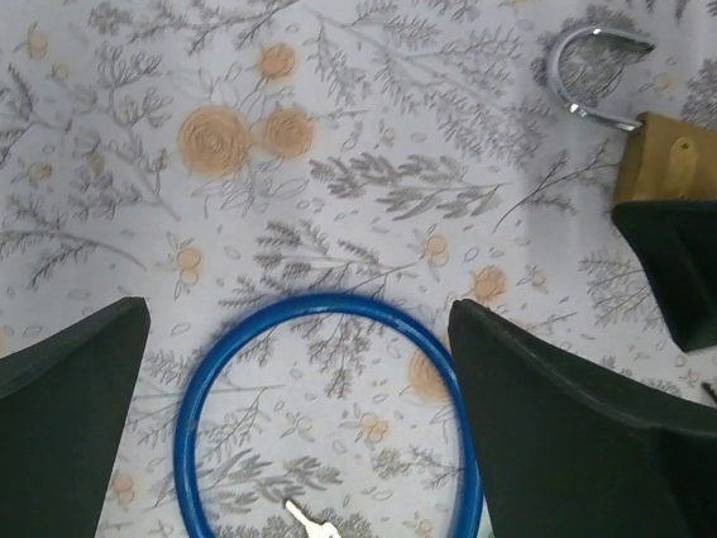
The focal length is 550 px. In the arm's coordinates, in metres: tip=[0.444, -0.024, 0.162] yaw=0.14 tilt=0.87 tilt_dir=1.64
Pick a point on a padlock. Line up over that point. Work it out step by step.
Padlock: at (680, 157)
Where the gripper would land: (277, 273)
Gap right in the image: about 0.224 m
Gap up in the image: about 0.064 m
Image right, in the arm's axes = (cos(yaw), sin(yaw)) = (cos(0.14), sin(0.14)) = (0.990, 0.140)
Image up, in the arm's axes = (-sin(yaw), cos(yaw)) = (-0.140, 0.990)
Move = gap right * image right + gap up * image up = 0.224 * (0.990, 0.140) + 0.064 * (-0.140, 0.990) = (0.213, 0.095) m
Goal = tip + move = (0.444, -0.024) + (0.213, 0.095) = (0.657, 0.071) m
Length of the move = sqrt(0.213^2 + 0.095^2) = 0.233 m
Lined up already (within 0.02 m)? 0.233 >= 0.02, so no
